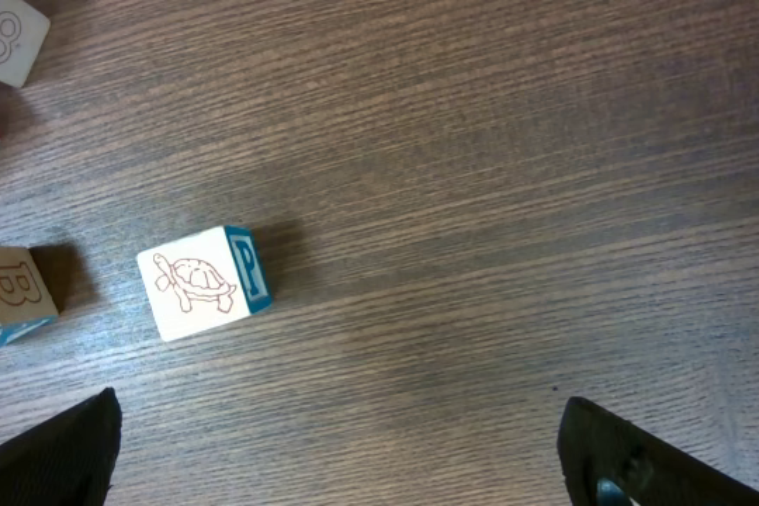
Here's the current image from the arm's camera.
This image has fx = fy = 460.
1. my fingertips and the turtle cube at [201, 271], less than 10 cm apart?
yes
